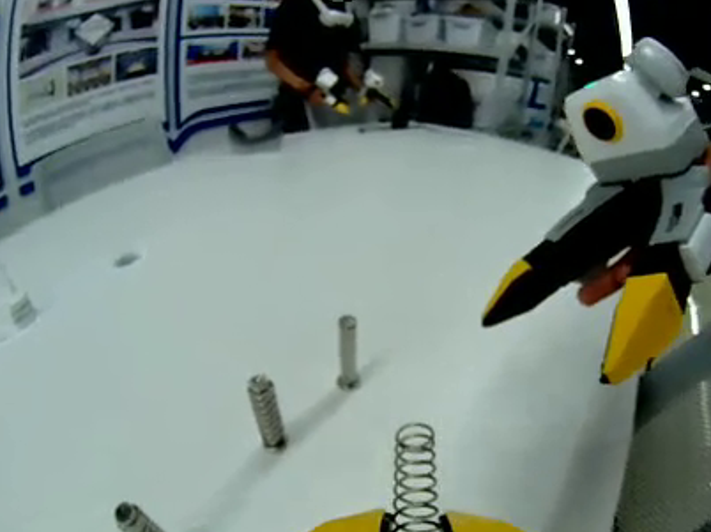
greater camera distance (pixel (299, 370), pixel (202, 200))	Pixel (202, 200).
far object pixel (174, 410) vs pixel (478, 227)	Pixel (478, 227).
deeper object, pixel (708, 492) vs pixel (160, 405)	Pixel (160, 405).
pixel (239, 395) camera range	260 mm.
